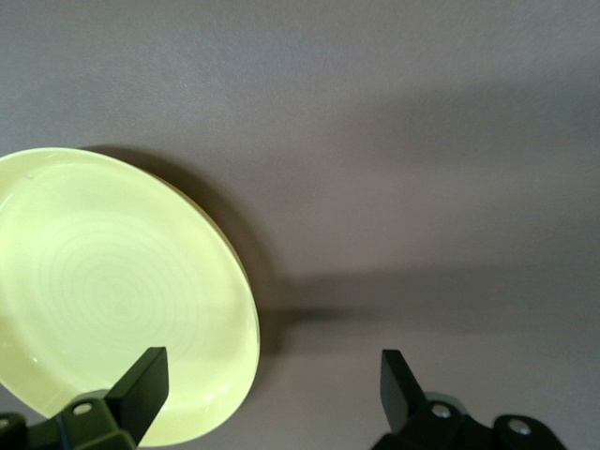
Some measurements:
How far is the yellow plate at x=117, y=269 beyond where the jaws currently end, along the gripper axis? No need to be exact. 0.04 m
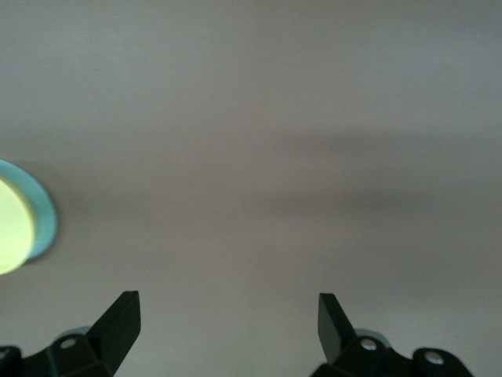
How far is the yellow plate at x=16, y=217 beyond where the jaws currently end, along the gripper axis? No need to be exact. 0.28 m
